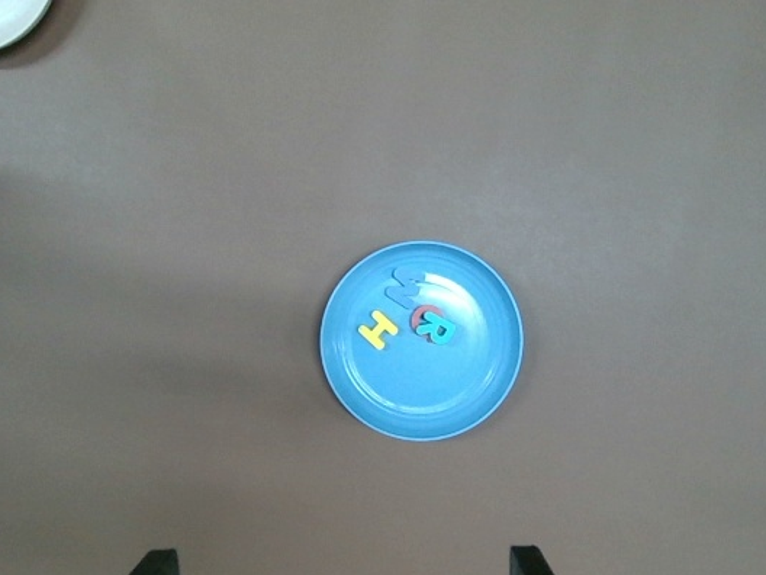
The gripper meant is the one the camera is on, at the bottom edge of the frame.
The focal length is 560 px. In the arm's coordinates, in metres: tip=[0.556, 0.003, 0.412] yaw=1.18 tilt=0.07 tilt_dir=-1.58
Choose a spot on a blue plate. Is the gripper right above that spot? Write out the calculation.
Blue plate: pixel (419, 340)
Going straight down, the gripper lands at: (395, 352)
Error right in the image ≈ 0.024 m
Error up in the image ≈ 0.012 m
Image right, in the arm's axes = (cos(yaw), sin(yaw)) = (cos(1.18), sin(1.18)) = (0.381, 0.925)
Image up, in the arm's axes = (-sin(yaw), cos(yaw)) = (-0.925, 0.381)
Move = error right × image right + error up × image up = 0.024 × (0.381, 0.925) + 0.012 × (-0.925, 0.381) = (-0.002, 0.027) m
New position = tip + move = (0.556, 0.003) + (-0.002, 0.027) = (0.554, 0.030) m
Distance to move = √((-0.002)² + 0.027²) = 0.027 m
Lined up (within 0.02 m)? 0.027 ≥ 0.02, so no
